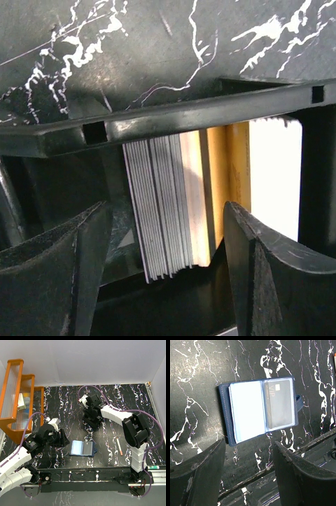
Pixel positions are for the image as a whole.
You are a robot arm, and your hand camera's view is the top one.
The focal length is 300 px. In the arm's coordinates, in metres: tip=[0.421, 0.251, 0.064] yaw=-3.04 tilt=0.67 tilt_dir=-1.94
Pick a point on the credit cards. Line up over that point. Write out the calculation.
Credit cards: at (185, 203)
Where the gripper would land: (162, 202)
Offset right in the image ≈ 0.012 m
Offset up in the image ≈ -0.001 m
Image right, in the arm's axes = (cos(yaw), sin(yaw)) = (cos(-3.04), sin(-3.04)) = (-0.995, -0.101)
Image up, in the arm's axes = (-sin(yaw), cos(yaw)) = (0.101, -0.995)
Move = offset right × image right + offset up × image up = 0.012 × (-0.995, -0.101) + (-0.001) × (0.101, -0.995) = (-0.012, 0.000) m
Goal = tip + move = (0.421, 0.251) + (-0.012, 0.000) = (0.409, 0.251) m
Distance to move = √((-0.012)² + 0.000²) = 0.012 m
Lined up to begin with (within 0.02 m)? 0.012 < 0.02, so yes
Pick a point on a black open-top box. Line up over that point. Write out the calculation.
Black open-top box: at (164, 122)
Where the gripper would land: (162, 202)
Offset right in the image ≈ -0.009 m
Offset up in the image ≈ 0.046 m
Image right, in the arm's axes = (cos(yaw), sin(yaw)) = (cos(-3.04), sin(-3.04)) = (-0.995, -0.101)
Image up, in the arm's axes = (-sin(yaw), cos(yaw)) = (0.101, -0.995)
Move = offset right × image right + offset up × image up = -0.009 × (-0.995, -0.101) + 0.046 × (0.101, -0.995) = (0.014, -0.045) m
Goal = tip + move = (0.421, 0.251) + (0.014, -0.045) = (0.435, 0.206) m
Distance to move = √(0.014² + (-0.045)²) = 0.047 m
Lined up to begin with (within 0.02 m)? 0.047 ≥ 0.02, so no
